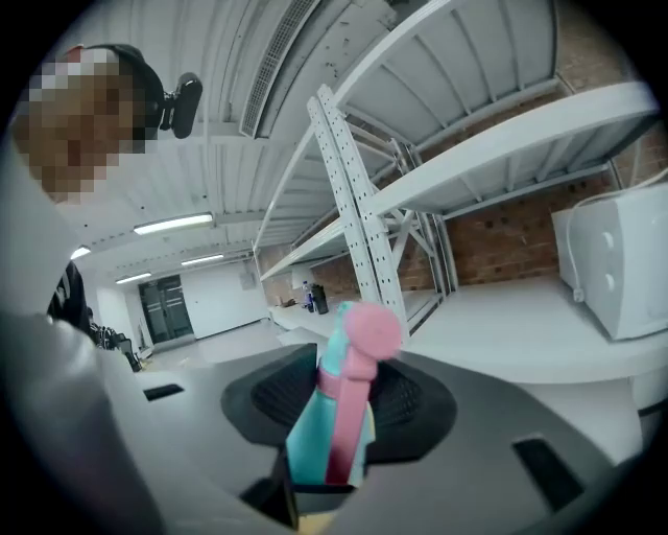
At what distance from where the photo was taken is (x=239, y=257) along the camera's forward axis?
5.109 metres

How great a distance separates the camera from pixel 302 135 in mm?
1197

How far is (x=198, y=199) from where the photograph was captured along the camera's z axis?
5.993ft

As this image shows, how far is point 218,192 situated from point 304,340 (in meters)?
2.429

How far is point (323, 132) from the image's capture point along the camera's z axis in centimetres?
45.9

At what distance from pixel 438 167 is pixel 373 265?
0.299 m

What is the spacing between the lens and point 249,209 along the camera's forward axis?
277.0 centimetres

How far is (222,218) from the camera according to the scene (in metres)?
2.507

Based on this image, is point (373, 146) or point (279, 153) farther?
point (279, 153)

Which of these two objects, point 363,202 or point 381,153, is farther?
point 381,153

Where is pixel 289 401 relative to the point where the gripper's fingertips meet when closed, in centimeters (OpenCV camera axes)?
(-2.3, 3.2, -2.7)

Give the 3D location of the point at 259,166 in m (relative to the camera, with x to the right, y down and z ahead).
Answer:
(-1.044, -1.350, 1.764)

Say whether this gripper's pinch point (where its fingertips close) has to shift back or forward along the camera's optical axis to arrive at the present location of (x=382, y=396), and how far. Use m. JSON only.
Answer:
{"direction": "back", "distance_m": 0.021}

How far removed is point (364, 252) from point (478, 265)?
2.385 ft

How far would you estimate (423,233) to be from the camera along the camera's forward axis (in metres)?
0.826

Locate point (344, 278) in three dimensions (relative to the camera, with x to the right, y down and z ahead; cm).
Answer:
(7.6, 11.1, 163.5)

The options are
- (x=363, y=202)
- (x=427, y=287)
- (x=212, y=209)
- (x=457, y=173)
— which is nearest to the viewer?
(x=457, y=173)

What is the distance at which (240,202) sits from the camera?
239.8 cm

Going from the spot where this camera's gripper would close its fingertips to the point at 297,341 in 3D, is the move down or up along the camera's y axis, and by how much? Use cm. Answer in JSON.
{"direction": "down", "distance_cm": 80.1}

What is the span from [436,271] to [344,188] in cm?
69.9

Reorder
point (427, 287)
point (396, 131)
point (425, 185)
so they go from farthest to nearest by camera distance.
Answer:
1. point (427, 287)
2. point (396, 131)
3. point (425, 185)

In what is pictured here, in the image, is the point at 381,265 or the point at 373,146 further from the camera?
the point at 373,146

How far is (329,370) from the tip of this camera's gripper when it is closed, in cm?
2.1

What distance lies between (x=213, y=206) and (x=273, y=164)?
134.3 cm

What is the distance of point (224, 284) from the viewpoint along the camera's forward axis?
15.868 ft

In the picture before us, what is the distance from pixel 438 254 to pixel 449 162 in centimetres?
68.3

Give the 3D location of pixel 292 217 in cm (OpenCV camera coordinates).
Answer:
(-41.4, -46.1, 138.7)
